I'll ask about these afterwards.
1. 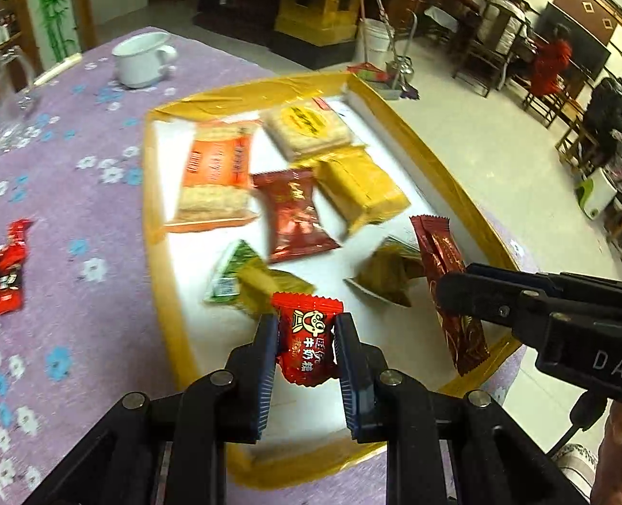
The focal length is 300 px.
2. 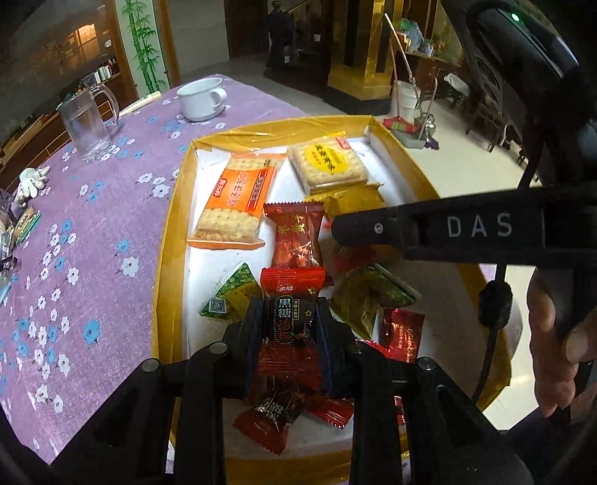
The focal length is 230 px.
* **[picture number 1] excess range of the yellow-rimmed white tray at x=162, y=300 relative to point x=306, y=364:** 4.4 cm
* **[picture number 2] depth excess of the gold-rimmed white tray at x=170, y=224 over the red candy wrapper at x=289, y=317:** 6.2 cm
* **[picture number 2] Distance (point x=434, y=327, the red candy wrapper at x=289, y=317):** 12.5 cm
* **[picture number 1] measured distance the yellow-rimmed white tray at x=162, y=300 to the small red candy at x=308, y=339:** 9.3 cm
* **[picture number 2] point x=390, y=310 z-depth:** 15.3 cm
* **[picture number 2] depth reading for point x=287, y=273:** 12.9 cm
